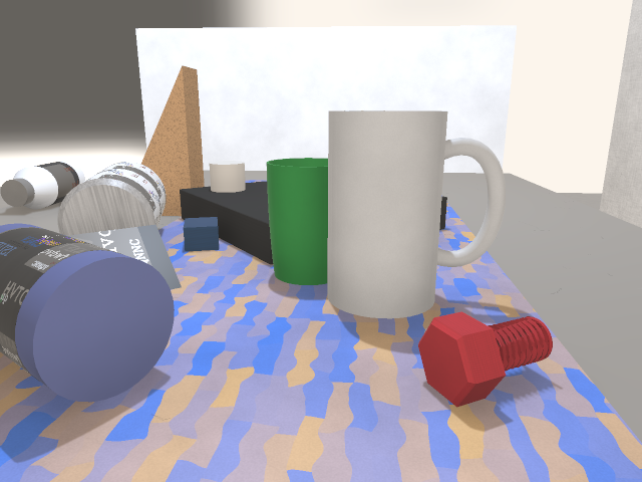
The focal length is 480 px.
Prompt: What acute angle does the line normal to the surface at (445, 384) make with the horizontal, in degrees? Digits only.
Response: 0

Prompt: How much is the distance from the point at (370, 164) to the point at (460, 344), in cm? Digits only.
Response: 10.8

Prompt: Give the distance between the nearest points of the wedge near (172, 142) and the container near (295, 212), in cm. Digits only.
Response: 20.1

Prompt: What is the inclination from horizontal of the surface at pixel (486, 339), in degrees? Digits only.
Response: 60

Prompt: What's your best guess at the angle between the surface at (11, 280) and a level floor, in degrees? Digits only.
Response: 48

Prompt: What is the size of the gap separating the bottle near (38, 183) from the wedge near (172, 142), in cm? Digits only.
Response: 9.1

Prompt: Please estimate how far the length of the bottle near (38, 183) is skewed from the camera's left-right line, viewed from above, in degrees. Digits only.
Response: 88

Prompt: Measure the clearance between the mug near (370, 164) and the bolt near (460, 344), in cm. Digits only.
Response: 5.5

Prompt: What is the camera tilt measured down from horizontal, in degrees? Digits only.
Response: 15

